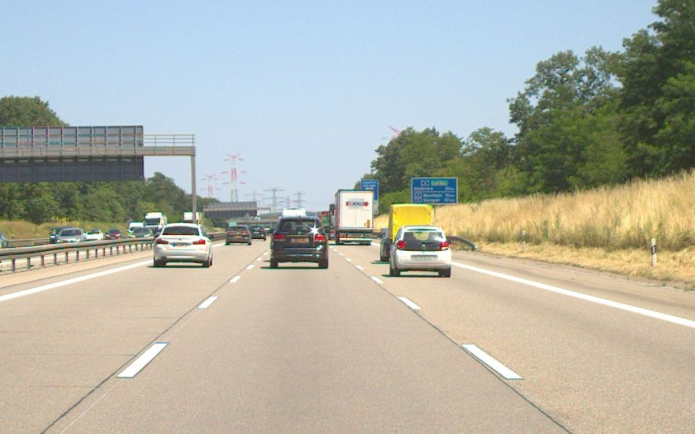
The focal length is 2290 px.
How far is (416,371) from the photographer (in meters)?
22.8

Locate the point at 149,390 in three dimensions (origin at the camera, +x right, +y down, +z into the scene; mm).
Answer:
(-1737, 1512, 20016)

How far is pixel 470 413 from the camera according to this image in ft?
59.2

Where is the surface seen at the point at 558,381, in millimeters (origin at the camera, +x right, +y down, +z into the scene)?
(1999, 1550, 21703)

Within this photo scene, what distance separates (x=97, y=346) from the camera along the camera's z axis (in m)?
27.1

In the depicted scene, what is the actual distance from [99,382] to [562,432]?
5.86m

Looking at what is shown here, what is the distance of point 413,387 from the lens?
67.6 feet

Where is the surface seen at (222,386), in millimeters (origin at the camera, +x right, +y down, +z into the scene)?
(-1129, 1522, 20720)

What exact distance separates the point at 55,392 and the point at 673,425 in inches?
222

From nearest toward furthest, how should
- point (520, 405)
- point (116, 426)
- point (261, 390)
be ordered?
point (116, 426)
point (520, 405)
point (261, 390)

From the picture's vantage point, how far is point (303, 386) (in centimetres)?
2097

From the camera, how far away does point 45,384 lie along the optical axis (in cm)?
2060

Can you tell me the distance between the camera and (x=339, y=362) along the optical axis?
24219 millimetres

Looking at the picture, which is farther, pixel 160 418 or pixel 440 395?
pixel 440 395

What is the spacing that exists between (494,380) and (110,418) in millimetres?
5561

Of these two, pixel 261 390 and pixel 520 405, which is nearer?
pixel 520 405

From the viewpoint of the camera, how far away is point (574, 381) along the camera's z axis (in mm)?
21690

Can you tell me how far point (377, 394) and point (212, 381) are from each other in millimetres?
1913

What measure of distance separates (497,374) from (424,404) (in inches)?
146

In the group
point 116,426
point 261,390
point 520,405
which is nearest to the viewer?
point 116,426

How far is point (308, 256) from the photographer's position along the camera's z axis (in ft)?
245

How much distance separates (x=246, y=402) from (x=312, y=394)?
107 centimetres
